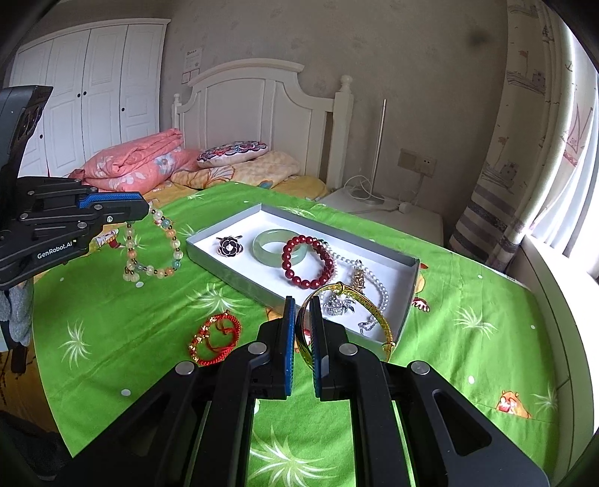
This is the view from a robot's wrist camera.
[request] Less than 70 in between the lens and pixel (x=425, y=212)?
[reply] Yep
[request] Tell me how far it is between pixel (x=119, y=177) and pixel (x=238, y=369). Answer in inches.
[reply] 47.3 in
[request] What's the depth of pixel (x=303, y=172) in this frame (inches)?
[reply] 47.5 in
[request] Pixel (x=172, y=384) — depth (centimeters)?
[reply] 5.2 cm
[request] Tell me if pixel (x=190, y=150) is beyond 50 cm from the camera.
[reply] Yep
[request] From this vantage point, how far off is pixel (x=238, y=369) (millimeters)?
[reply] 62 mm
